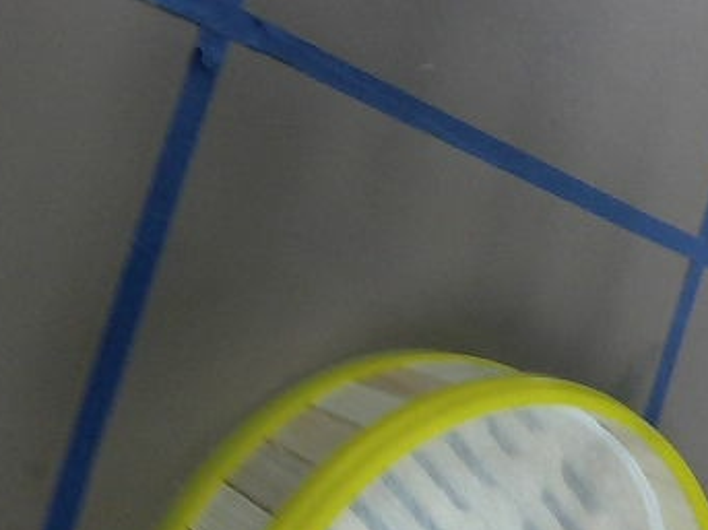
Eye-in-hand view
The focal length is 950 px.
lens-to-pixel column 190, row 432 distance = 30 centimetres.
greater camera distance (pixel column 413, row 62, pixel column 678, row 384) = Pixel column 678, row 384.
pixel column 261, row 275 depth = 31 centimetres.
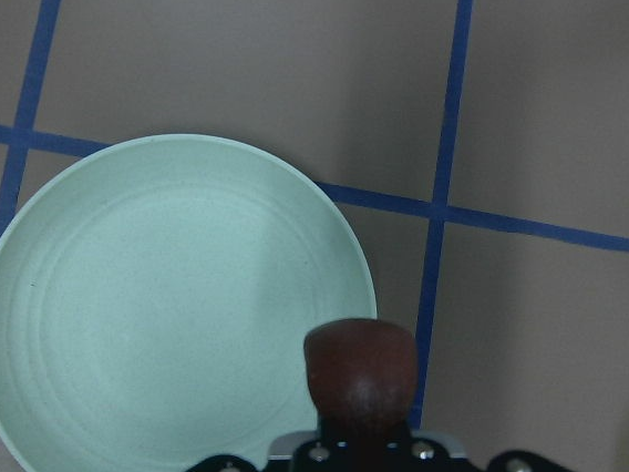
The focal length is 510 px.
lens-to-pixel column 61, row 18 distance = 28 centimetres.
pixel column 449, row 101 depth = 32 centimetres.
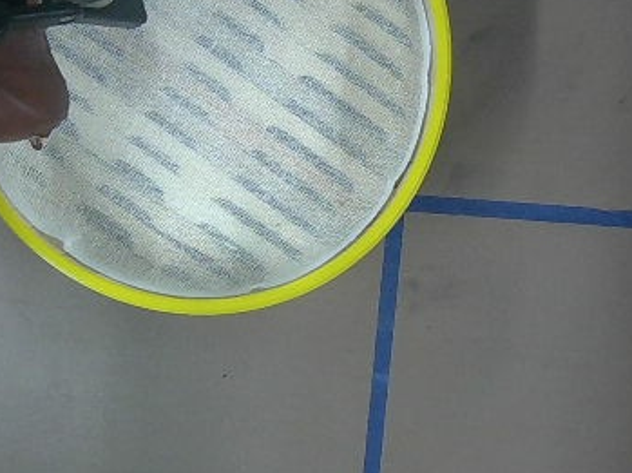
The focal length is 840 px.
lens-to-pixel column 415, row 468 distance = 49 centimetres.
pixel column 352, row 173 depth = 40 centimetres.
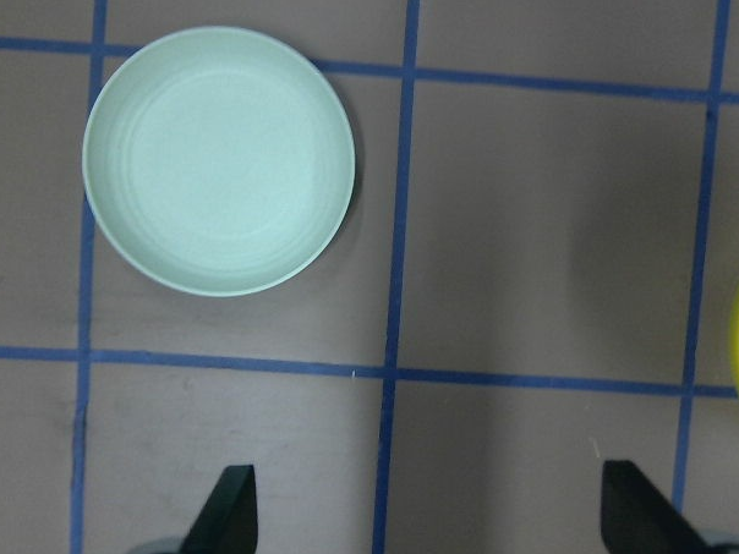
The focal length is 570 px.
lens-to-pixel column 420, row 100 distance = 44 centimetres.
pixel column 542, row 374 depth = 45 centimetres.
